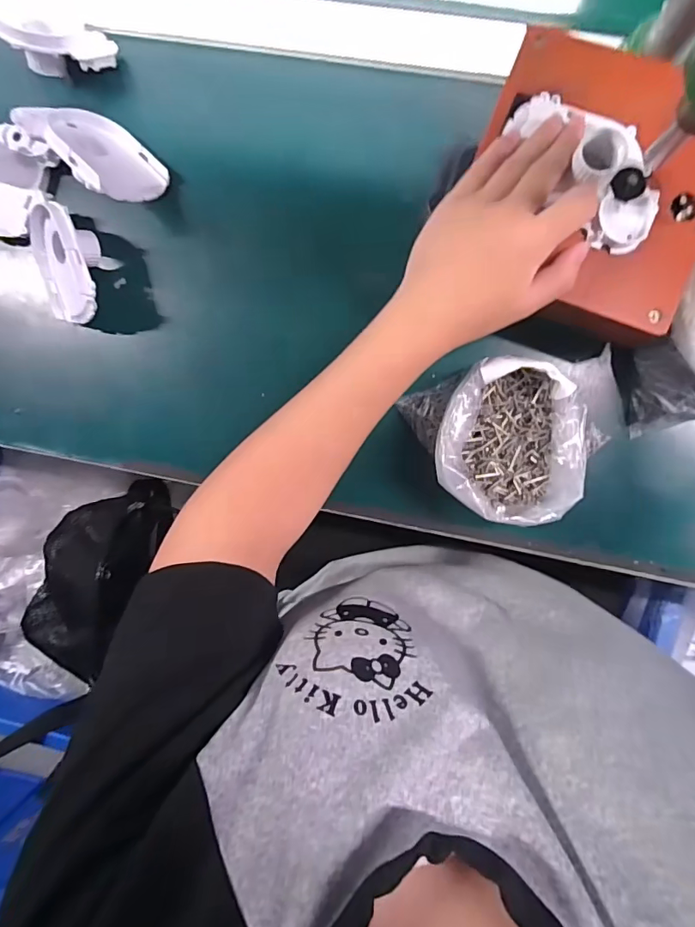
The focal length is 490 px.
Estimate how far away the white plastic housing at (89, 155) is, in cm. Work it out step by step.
Edges: (38, 107), (150, 201)
Physical size ≈ 11.2 cm
Apparent size = √((150 − 38)² + (201 − 107)²) = 146 px
Depth = focal length × physical size / apparent size = 490 × 11.2 / 146 = 37.6 cm
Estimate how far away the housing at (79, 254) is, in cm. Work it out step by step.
Edges: (61, 205), (61, 321)
Physical size ≈ 9.3 cm
Apparent size = 321 − 205 = 116 px
Depth = focal length × physical size / apparent size = 490 × 9.3 / 116 = 39.3 cm
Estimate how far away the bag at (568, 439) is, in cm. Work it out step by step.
Edges: (397, 407), (621, 407)
Physical size ≈ 16.4 cm
Apparent size = 621 − 397 = 224 px
Depth = focal length × physical size / apparent size = 490 × 16.4 / 224 = 35.9 cm
